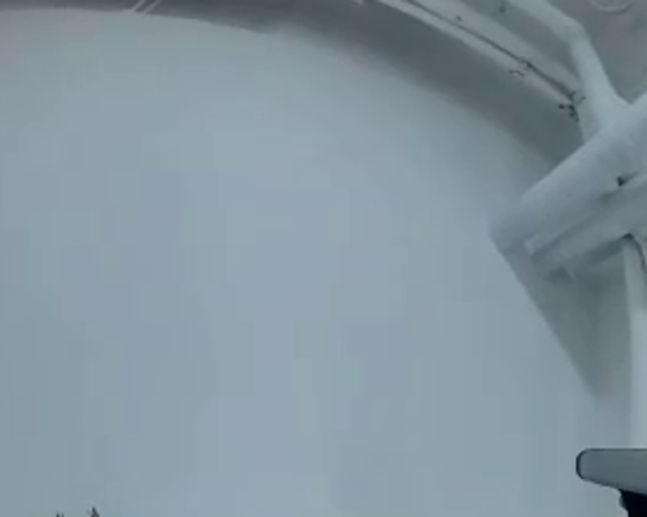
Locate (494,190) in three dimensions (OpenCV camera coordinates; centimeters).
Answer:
(66.4, -29.2, 136.3)

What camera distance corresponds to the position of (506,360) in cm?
101.5

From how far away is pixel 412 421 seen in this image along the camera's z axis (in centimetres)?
84.5

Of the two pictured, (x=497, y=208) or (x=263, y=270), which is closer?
(x=263, y=270)

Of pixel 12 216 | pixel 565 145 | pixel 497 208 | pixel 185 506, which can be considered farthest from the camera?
pixel 565 145

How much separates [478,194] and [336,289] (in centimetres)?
72.5

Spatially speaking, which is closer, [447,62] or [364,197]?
[364,197]

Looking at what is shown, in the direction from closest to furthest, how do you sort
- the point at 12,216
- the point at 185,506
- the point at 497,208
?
the point at 185,506
the point at 12,216
the point at 497,208

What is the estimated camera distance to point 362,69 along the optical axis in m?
1.499

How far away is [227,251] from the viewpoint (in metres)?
0.953

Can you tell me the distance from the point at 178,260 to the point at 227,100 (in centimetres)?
63.5

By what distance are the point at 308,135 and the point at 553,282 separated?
1039 millimetres

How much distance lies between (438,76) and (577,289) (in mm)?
1133

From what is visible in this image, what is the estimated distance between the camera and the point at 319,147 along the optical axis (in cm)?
121.1

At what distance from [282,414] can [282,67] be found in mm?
1262

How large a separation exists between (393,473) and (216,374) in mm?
510

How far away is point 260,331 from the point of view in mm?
868

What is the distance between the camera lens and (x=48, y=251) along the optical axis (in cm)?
83.8

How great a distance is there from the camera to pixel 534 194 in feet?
3.465

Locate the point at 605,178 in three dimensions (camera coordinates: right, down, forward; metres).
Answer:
(0.756, -0.261, 0.850)

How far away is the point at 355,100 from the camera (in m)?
1.379

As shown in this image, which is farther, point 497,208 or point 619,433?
point 497,208

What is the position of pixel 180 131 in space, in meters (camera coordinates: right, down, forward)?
(-0.443, -0.417, 1.116)
